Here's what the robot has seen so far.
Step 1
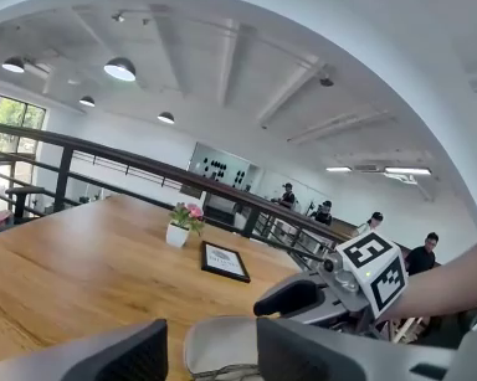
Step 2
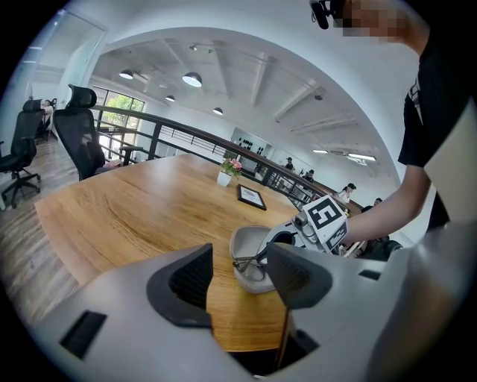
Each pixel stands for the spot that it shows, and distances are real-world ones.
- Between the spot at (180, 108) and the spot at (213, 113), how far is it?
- 82.4 in
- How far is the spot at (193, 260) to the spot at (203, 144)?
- 270.0 in
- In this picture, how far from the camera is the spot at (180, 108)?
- 204.3 in
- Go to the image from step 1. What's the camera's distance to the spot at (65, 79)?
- 149.4 in
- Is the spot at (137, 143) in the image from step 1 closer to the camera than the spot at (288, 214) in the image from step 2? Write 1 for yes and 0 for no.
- 0
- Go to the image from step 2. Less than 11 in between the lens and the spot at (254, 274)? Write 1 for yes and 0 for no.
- 1
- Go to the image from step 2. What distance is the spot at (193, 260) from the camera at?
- 2.6 in
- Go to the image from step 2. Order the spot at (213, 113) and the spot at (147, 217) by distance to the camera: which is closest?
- the spot at (147, 217)
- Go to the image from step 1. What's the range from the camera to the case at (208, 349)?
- 8.0 in
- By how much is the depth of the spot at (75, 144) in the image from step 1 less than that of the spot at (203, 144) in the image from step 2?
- 204.1 in
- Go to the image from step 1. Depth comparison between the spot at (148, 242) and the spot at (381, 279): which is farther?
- the spot at (148, 242)
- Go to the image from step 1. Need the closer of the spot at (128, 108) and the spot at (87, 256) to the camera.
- the spot at (87, 256)
